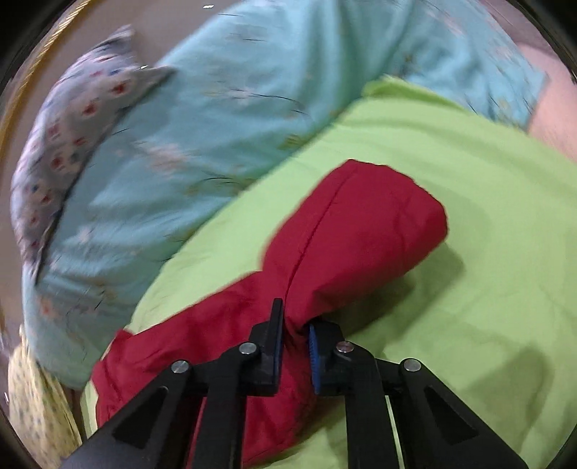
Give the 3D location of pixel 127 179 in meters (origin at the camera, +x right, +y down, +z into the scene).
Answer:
(-0.282, -0.115, 0.290)

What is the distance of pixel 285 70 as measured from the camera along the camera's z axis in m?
0.27

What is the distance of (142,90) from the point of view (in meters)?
0.24

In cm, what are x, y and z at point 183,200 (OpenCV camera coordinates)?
(-17.7, -7.6, 32.7)

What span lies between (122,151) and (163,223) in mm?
157

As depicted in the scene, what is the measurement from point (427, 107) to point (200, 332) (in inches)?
13.85

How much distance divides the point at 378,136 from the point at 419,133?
5.4 cm

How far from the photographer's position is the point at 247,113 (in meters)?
0.29

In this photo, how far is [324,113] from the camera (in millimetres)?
300

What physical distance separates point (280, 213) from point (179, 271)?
203mm

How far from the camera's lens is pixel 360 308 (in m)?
0.15

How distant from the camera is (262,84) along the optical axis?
277 millimetres

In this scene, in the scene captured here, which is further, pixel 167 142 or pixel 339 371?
pixel 167 142

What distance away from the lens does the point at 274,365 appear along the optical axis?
0.239ft

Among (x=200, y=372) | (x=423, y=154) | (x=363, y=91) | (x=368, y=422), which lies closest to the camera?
(x=368, y=422)

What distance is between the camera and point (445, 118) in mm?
174

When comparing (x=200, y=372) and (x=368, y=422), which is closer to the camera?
(x=368, y=422)
